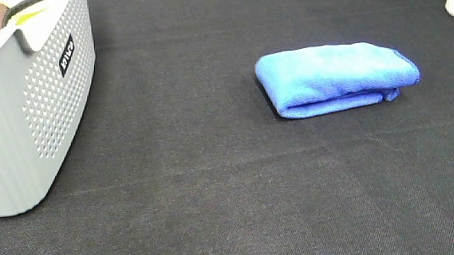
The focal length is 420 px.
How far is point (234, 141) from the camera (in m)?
0.517
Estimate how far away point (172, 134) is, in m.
0.526
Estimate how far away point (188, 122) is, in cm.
54.1
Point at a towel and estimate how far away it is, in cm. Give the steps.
Position in the image: (308, 82)
Opposite edges: (265, 90), (410, 61)
Size in pixels = √((410 − 265)² + (90 − 61)²) = 148 px
Real size ≈ 18.6 cm
Depth = focal length × real size ÷ size in pixels = 420 × 18.6 ÷ 148 = 52.8 cm
